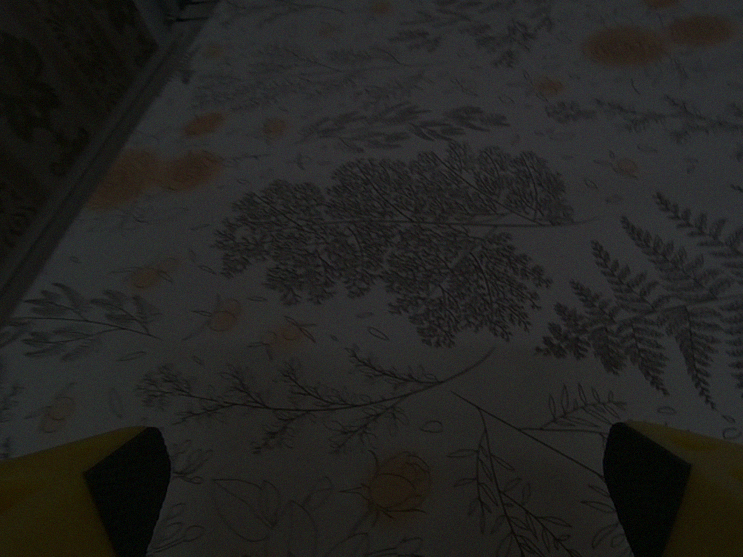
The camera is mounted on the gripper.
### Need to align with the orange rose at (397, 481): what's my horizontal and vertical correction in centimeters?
right by 0.5, down by 4.4

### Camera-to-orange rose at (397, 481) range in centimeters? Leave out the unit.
13.8

